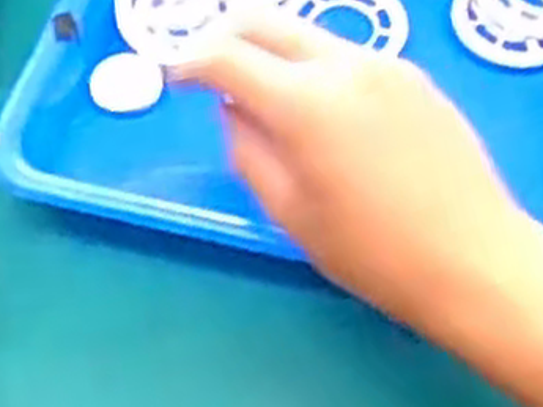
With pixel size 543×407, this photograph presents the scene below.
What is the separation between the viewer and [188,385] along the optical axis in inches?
18.97

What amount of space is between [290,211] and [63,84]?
6.50 inches

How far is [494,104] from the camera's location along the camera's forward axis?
54.2 cm

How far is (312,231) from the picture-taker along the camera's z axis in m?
0.41

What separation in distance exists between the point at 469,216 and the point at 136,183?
6.74 inches

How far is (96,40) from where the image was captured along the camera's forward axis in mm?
547

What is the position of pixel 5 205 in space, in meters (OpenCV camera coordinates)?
(-0.111, 0.000, 0.515)

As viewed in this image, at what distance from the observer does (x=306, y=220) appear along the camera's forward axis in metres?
0.41

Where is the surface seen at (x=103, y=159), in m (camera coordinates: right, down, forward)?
(-0.073, -0.019, 0.533)

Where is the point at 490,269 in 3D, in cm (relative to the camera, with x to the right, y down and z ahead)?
(7.1, 2.1, 39.7)

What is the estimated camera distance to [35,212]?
0.51 metres

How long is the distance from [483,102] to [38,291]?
20.9 centimetres

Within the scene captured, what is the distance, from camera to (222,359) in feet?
1.60

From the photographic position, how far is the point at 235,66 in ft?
1.39

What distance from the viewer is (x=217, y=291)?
1.642 ft
